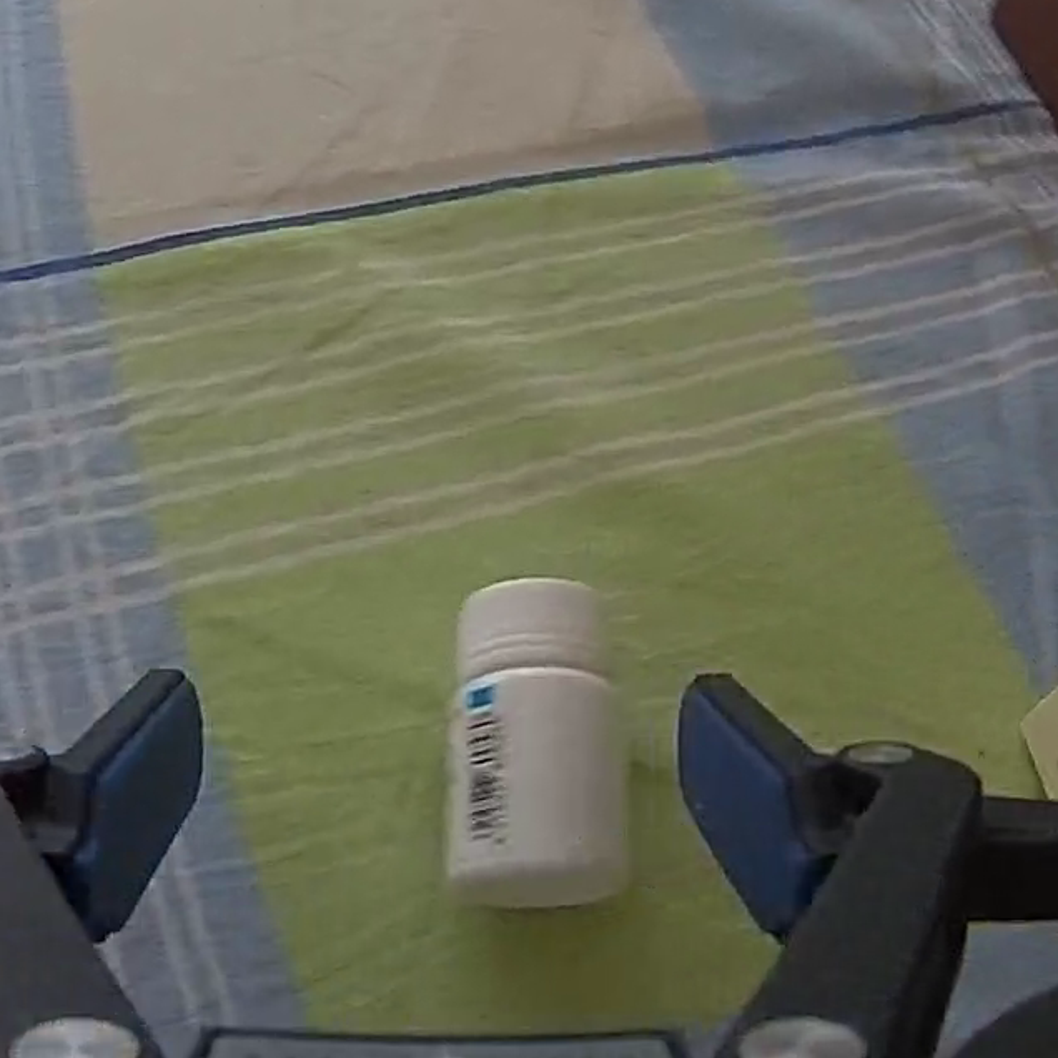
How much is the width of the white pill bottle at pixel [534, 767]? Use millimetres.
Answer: Something like 26 mm.
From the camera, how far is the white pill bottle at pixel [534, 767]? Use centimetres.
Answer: That's 17.1 cm.
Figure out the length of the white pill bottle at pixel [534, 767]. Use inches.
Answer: I make the white pill bottle at pixel [534, 767] about 2.0 in.
